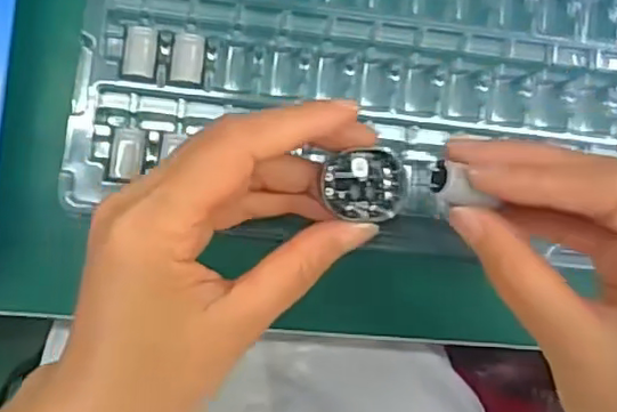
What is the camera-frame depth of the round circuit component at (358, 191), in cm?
23.2
